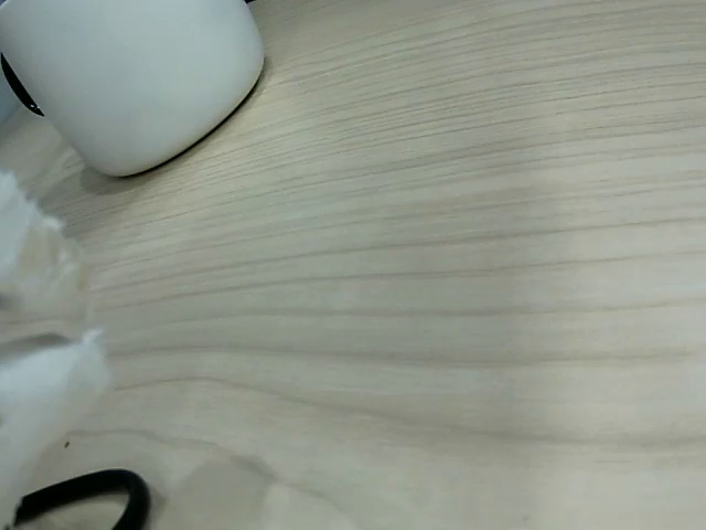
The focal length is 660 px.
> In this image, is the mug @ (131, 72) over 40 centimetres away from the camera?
Nope
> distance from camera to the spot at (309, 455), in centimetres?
Roughly 10.2 centimetres.
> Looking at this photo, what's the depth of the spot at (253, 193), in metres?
About 0.169 metres.
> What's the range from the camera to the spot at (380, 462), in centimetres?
9.6 centimetres, roughly.
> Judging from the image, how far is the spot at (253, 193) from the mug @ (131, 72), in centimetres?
Estimated: 5.9 centimetres.
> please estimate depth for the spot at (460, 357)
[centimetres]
It's about 10.4 centimetres away.
